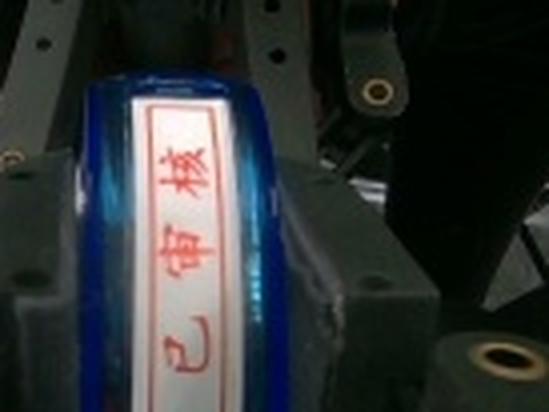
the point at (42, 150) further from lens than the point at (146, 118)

Yes

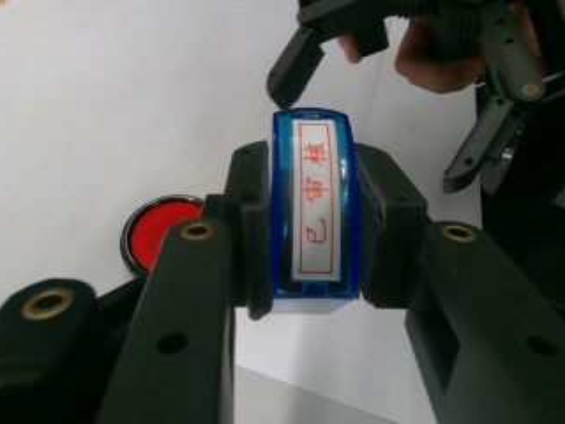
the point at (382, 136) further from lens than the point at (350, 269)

Yes

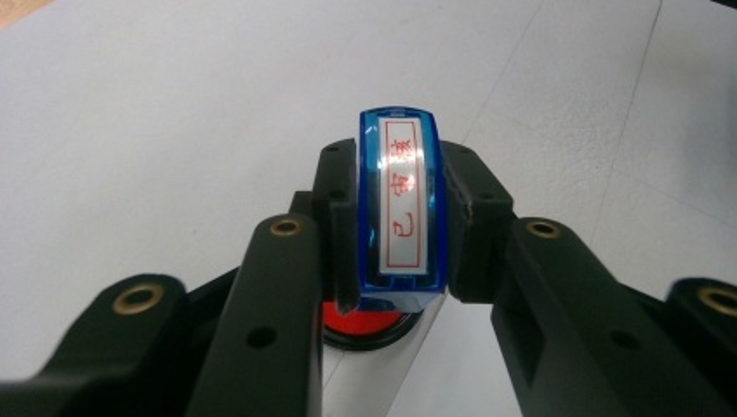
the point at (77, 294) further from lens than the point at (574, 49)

No

